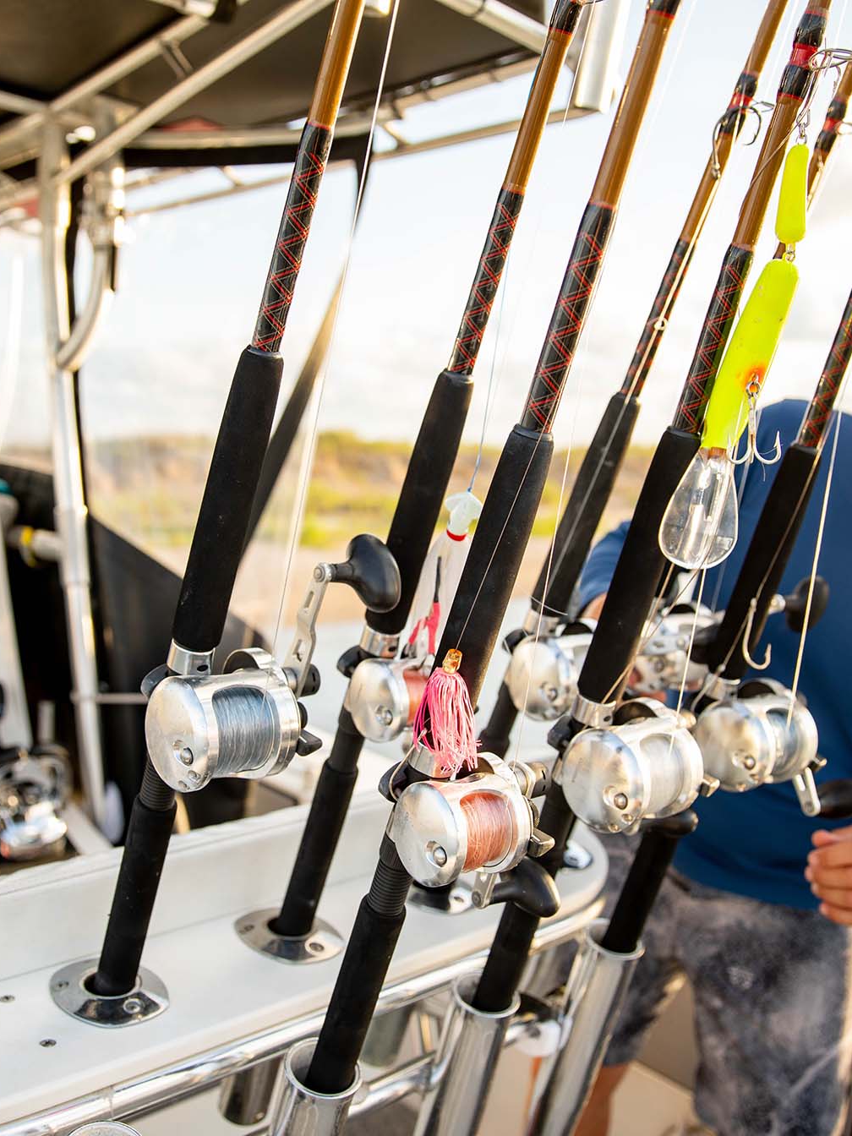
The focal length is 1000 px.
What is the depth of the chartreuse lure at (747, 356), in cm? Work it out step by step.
Edges: (808, 147), (669, 562)
True size ~ 36.6 cm
Size in pixels = sqrt((808 - 669)**2 + (562 - 147)**2) = 438 px
Distance = focal length * true size / size in pixels = 1000 * 36.6 / 438 = 83.6 cm
